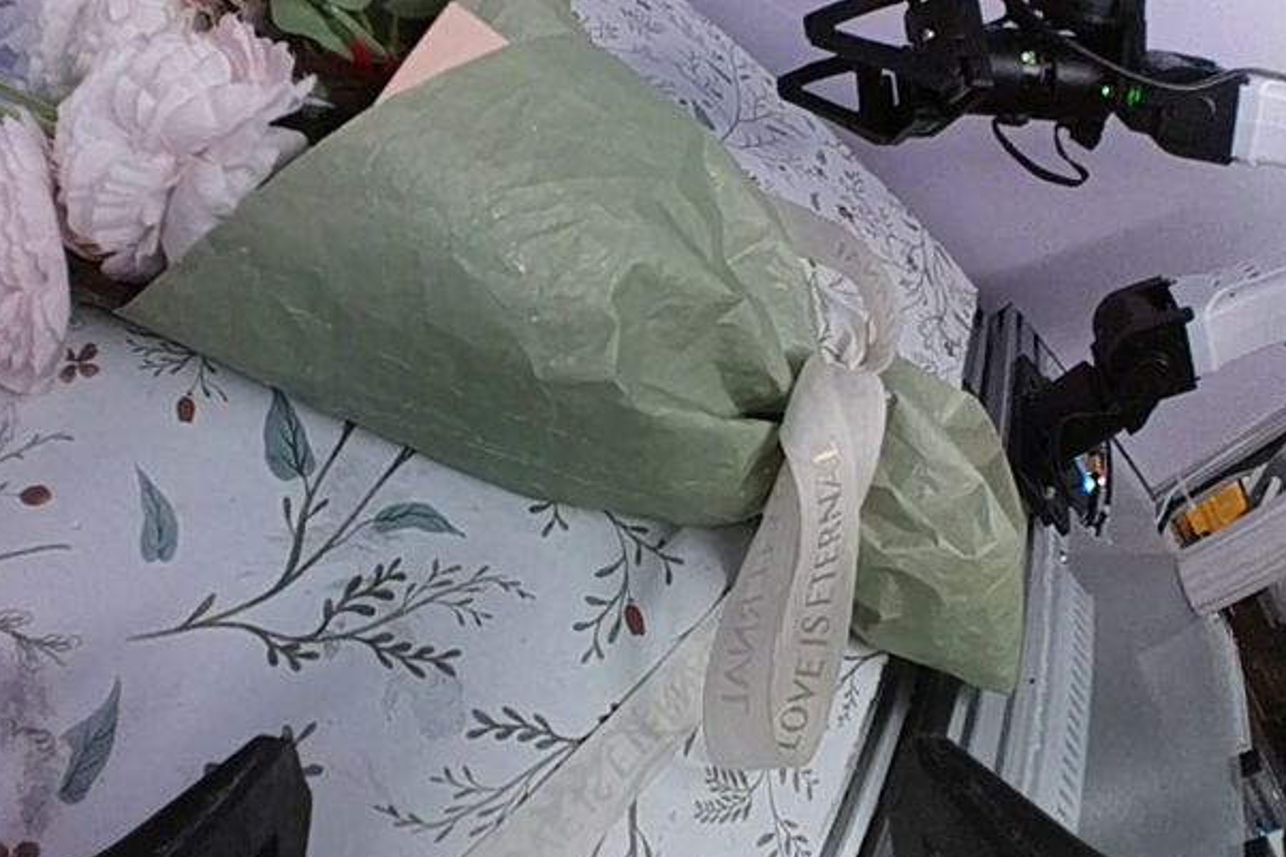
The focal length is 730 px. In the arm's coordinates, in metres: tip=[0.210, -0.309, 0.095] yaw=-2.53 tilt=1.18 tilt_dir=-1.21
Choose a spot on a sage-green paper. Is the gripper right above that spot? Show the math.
Sage-green paper: pixel (522, 272)
Spot straight below the gripper: (406, 825)
Gap right in the picture ≈ -0.013 m (measured in the arm's xy plane; from this camera angle, the point appears right of the landing spot)
Gap up in the picture ≈ 0.112 m
Picture right, in the arm's axes = (cos(yaw), sin(yaw)) = (cos(-2.53), sin(-2.53)) = (-0.819, -0.574)
Picture up, in the arm's axes = (-sin(yaw), cos(yaw)) = (0.574, -0.819)
Move = gap right · picture right + gap up · picture up = -0.013 · (-0.819, -0.574) + 0.112 · (0.574, -0.819) = (0.075, -0.084) m
Target = tip + move = (0.210, -0.309) + (0.075, -0.084) = (0.285, -0.393) m
Length of the move = √(0.075² + (-0.084)²) = 0.113 m
Lined up (within 0.02 m)? 0.113 ≥ 0.02, so no
